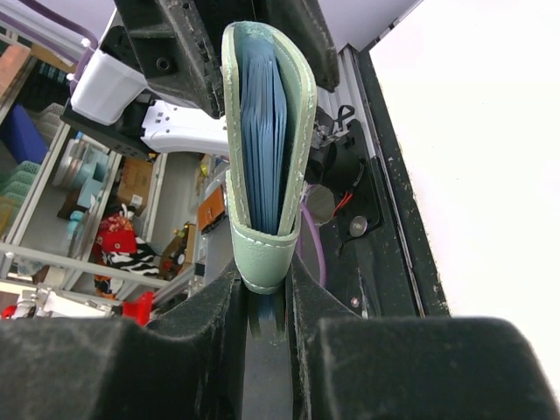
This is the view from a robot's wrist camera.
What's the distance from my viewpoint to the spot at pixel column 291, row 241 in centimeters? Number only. 10
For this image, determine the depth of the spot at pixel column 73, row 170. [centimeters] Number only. 206
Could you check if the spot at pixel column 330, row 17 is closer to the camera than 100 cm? Yes.
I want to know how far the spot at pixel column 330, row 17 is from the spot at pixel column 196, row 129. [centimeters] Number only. 34
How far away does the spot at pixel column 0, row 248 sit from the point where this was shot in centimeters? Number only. 161
